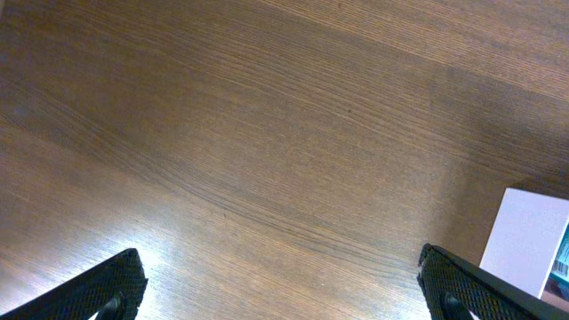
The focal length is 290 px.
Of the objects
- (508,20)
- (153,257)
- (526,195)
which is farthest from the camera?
(153,257)

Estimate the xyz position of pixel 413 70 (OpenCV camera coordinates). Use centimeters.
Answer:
(15.8, -11.1, 35.2)

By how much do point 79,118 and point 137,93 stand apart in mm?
100

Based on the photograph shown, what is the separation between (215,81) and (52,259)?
14.52 inches

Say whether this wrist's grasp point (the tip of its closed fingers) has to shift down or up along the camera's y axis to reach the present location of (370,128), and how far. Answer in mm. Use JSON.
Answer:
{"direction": "up", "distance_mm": 74}

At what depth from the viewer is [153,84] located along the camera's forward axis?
401 mm

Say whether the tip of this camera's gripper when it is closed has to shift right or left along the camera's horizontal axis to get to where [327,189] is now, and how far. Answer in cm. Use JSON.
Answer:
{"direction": "right", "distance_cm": 5.5}

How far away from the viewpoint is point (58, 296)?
0.063m

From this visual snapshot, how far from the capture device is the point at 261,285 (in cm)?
38.9

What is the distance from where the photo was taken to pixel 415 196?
1.171 ft

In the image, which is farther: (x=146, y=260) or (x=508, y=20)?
(x=146, y=260)

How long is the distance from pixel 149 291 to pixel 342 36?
0.440m

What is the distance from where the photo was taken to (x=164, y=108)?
0.399 m

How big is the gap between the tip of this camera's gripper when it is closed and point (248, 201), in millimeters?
297

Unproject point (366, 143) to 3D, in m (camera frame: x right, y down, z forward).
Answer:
(0.102, -0.022, 0.363)

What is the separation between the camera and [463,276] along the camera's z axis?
0.241ft

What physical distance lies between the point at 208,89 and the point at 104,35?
0.177 metres

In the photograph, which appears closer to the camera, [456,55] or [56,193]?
[456,55]

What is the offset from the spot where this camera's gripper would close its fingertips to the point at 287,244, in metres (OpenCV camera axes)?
(0.004, 0.078, 0.287)

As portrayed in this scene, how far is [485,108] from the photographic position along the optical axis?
342mm

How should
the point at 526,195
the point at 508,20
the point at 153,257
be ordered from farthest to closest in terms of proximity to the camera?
the point at 153,257 > the point at 508,20 > the point at 526,195

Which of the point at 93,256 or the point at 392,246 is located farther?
the point at 93,256

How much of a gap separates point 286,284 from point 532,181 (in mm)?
325

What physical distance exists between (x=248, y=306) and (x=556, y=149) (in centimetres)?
42.8

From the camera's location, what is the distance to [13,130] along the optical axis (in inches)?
17.14

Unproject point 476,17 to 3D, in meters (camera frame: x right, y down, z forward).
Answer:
(0.228, -0.171, 0.340)

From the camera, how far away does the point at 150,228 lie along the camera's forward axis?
40.9 cm
